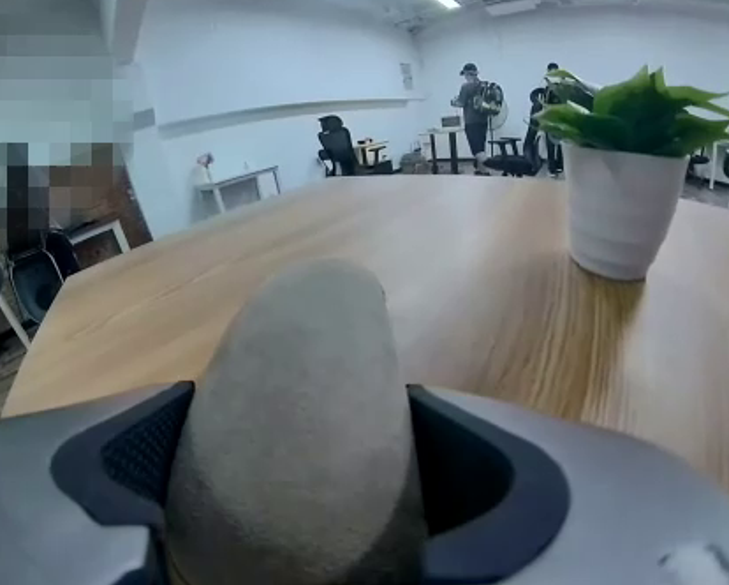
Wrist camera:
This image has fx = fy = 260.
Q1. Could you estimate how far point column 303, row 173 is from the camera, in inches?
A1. 132.0 in.

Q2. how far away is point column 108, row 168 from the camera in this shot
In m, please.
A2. 1.605 m.

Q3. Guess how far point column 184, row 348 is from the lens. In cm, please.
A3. 18.1 cm.

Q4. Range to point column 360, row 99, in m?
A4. 3.617 m.

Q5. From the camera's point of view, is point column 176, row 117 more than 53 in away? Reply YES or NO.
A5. YES.

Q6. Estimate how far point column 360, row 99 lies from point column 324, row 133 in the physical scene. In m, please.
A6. 1.837 m.

